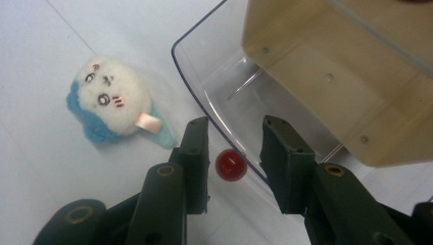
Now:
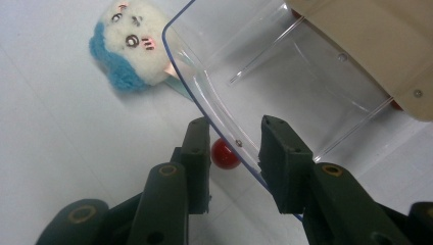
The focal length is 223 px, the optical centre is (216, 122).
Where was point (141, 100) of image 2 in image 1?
[116, 148]
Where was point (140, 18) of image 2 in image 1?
[111, 78]
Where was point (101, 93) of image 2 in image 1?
[79, 142]
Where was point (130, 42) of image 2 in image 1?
[101, 100]
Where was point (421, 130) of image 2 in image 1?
[373, 169]
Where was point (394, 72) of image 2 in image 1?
[343, 120]
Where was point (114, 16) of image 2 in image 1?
[88, 76]
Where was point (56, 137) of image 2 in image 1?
[35, 186]
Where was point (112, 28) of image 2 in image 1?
[86, 88]
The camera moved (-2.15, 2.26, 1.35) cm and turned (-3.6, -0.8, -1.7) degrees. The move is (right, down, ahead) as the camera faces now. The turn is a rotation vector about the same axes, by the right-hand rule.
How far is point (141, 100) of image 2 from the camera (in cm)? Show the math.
Same point in image 1: (116, 148)
Lens distortion: small
Corrected for the turn = (116, 148) rotated by (3.6, 0.8, 1.7) degrees = (120, 131)
Parallax in y = 131 - 100 = 31 px
Pixels from centre = 131 - 122 = 9 px
Depth = (focal length * move down - pixels from centre * move ahead) / parallax = (223 * 2.26 - 9 * 1.35) / 31 = (503.98 - 12.15) / 31 = 491.83 / 31 = 15.9 cm
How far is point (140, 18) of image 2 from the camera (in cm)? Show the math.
Same point in image 1: (111, 78)
Lens distortion: small
Corrected for the turn = (111, 78) rotated by (3.6, 0.8, 1.7) degrees = (115, 60)
Parallax in y = 60 - 18 = 42 px
Pixels from centre = 60 - 122 = -62 px
Depth = (focal length * move down - pixels from centre * move ahead) / parallax = (223 * 2.26 - (-62) * 1.35) / 42 = (503.98 - (-83.7)) / 42 = 587.68 / 42 = 14.0 cm
